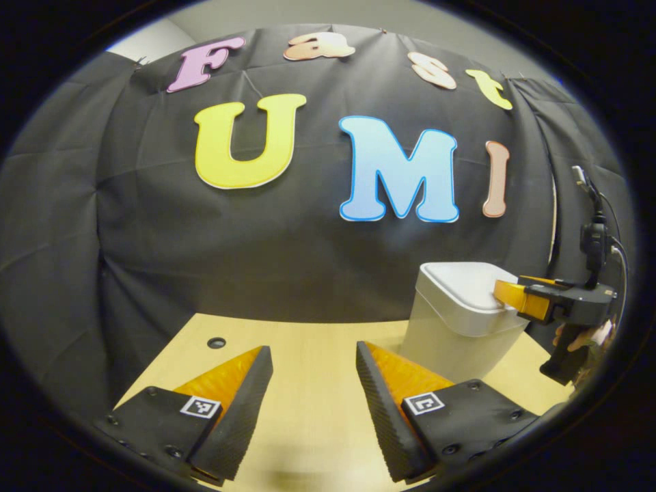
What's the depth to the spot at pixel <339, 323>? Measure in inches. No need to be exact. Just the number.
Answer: 27
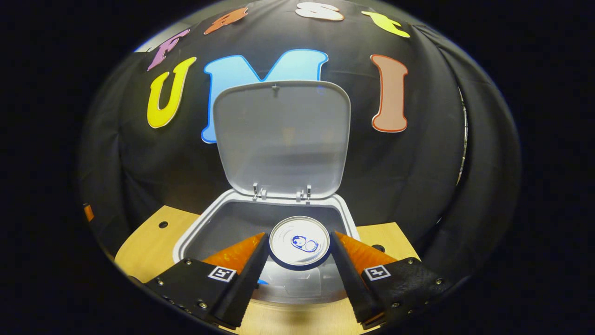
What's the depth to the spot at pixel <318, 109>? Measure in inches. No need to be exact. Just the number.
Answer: 7
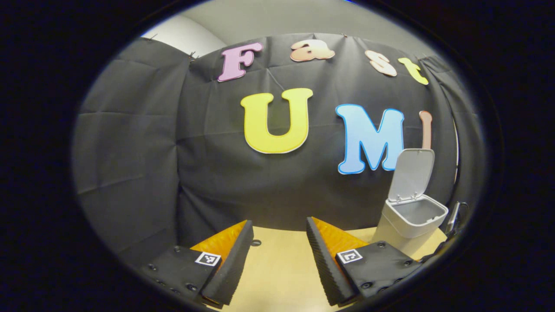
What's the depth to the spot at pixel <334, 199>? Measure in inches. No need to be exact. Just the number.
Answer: 23
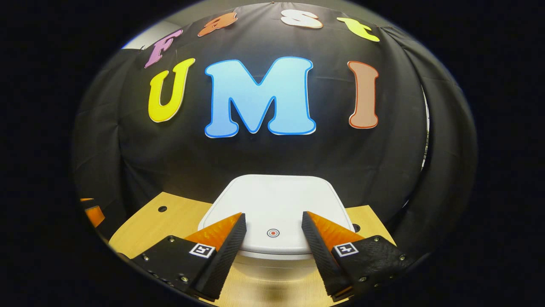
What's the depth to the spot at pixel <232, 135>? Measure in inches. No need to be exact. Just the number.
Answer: 16
